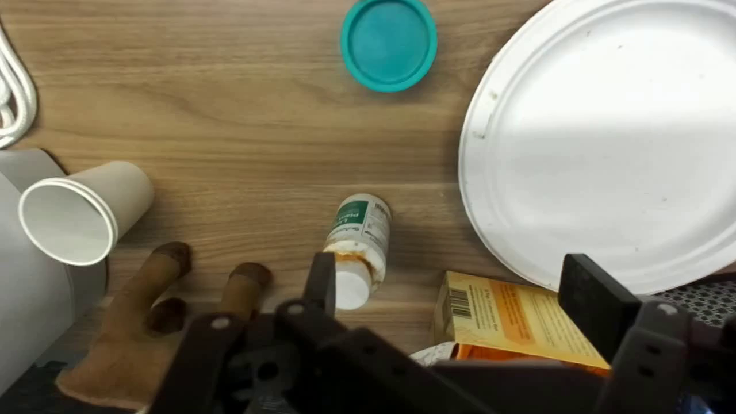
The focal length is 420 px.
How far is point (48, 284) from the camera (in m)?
0.30
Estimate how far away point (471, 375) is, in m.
0.09
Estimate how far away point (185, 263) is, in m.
0.35
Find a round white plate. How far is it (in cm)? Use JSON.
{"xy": [599, 141], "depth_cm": 28.2}
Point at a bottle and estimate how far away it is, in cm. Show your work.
Pixel: (356, 242)
Edge pixels: (323, 248), (386, 255)
Size in pixels = √((386 - 323)² + (255 - 248)²) = 63 px
True size ≈ 3.8 cm
Distance from the camera = focal length · true size / size in pixels = 420 · 3.8 / 63 = 25.3 cm
